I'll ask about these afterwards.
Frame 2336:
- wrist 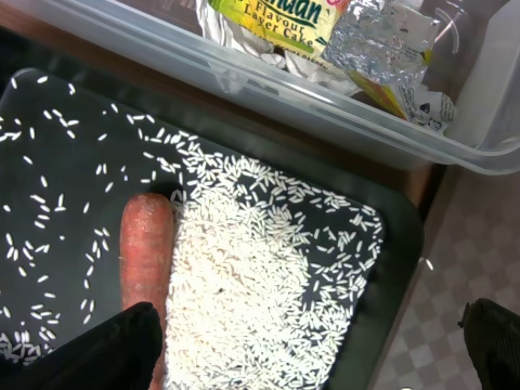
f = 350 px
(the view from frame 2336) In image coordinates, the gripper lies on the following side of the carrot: right.
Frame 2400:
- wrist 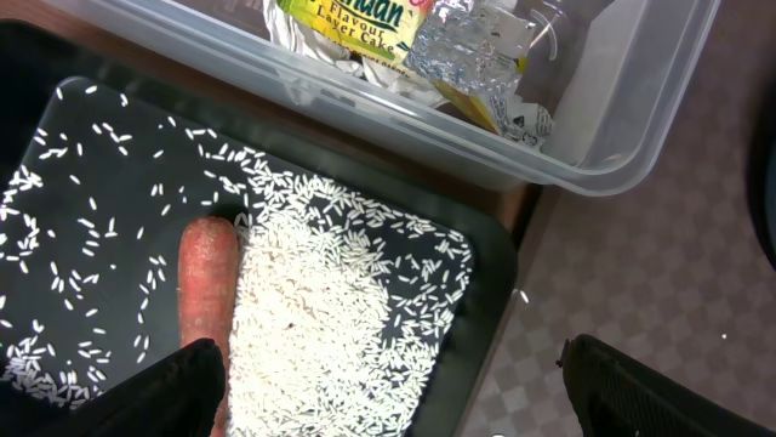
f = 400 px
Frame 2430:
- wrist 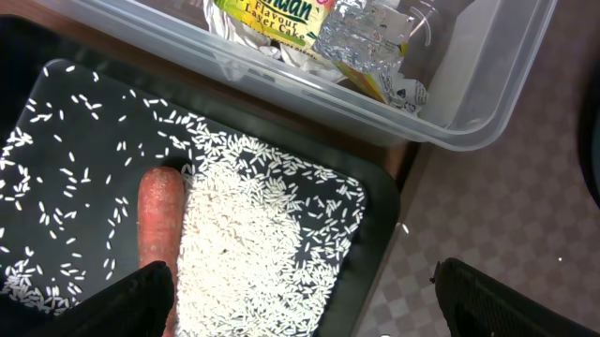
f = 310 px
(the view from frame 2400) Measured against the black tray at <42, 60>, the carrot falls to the right in the image.
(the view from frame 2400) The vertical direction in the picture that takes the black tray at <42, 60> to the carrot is down.
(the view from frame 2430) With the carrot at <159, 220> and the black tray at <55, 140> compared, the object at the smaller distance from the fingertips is the carrot.
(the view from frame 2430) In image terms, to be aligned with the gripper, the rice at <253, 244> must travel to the right.
